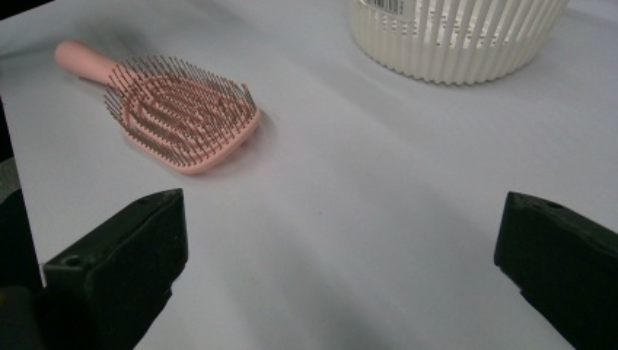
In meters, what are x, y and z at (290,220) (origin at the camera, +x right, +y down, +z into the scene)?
(-0.010, 0.026, 0.175)

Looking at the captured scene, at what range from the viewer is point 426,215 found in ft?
0.54

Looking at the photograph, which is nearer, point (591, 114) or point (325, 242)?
point (325, 242)

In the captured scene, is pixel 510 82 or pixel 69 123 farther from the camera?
pixel 69 123

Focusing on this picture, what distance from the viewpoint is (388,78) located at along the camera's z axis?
23.5 cm

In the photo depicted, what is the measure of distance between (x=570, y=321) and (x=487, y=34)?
172 millimetres

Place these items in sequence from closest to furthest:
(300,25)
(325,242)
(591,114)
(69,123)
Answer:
(325,242), (591,114), (69,123), (300,25)

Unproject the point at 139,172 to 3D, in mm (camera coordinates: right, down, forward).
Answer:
(-115, -1, 214)

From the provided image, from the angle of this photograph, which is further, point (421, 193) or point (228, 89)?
point (228, 89)

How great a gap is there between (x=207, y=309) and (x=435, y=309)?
10.5 cm

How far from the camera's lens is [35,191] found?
21.6 centimetres

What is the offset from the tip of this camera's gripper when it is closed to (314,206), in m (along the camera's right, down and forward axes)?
(-0.006, 0.011, 0.066)

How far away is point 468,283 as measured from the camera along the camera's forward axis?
14.3cm

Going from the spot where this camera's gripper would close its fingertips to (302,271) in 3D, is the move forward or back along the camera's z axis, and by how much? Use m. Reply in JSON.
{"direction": "forward", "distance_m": 0.045}

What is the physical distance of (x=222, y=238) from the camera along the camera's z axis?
6.89 inches

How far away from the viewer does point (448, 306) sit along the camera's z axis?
0.14 m

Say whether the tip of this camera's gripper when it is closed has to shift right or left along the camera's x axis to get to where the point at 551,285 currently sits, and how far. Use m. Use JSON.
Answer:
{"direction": "right", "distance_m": 0.047}

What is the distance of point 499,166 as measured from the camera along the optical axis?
17.7cm

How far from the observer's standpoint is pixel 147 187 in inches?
8.06

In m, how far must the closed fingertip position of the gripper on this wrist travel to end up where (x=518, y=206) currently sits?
0.06

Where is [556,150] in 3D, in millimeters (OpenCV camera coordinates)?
(140, -13, 178)

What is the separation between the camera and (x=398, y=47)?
21.5 centimetres

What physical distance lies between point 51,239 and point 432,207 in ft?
0.73

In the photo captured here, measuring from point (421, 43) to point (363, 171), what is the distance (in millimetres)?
92

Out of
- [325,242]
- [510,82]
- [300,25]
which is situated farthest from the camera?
[300,25]

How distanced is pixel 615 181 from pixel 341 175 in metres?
0.14

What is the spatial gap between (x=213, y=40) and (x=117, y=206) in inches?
7.24
